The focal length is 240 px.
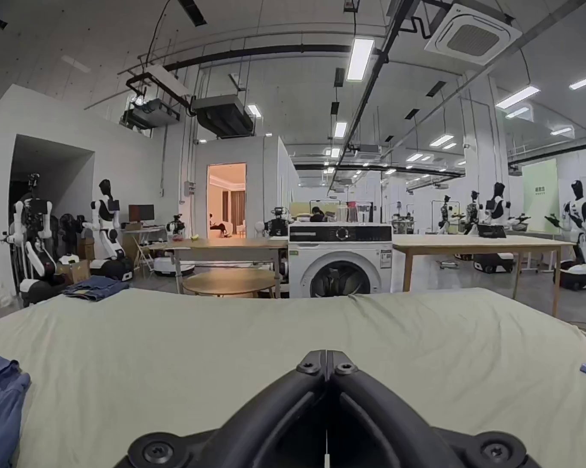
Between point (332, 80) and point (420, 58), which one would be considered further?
point (332, 80)

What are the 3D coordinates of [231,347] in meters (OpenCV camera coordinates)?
(-0.158, 0.275, 0.546)

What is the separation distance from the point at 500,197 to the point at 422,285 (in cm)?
217.5

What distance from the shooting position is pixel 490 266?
3018mm

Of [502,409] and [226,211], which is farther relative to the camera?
[226,211]

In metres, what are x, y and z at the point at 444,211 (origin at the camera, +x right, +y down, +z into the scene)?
(4.006, -0.644, 5.643)

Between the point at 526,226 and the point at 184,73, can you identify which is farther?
the point at 184,73

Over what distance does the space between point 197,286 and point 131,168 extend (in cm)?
491.1

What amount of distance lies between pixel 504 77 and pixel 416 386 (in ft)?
27.52

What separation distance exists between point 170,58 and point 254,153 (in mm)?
3417

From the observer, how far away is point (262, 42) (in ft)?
14.64

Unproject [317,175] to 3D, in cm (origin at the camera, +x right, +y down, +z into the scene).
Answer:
(83.1, -205.7, 840.6)

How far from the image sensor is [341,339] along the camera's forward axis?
56.6 centimetres

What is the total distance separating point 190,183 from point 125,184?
184.1cm

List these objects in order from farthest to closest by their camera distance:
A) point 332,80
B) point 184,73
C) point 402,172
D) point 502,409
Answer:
point 402,172 > point 332,80 > point 184,73 > point 502,409

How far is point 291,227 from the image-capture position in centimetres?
133.5

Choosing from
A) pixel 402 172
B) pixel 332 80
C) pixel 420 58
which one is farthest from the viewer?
pixel 402 172

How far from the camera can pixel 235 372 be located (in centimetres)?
44.0

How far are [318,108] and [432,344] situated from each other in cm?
921.0

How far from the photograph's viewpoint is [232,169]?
22.131ft

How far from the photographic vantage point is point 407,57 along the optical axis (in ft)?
15.79

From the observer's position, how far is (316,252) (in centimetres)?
131.8

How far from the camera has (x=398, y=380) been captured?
37.3cm
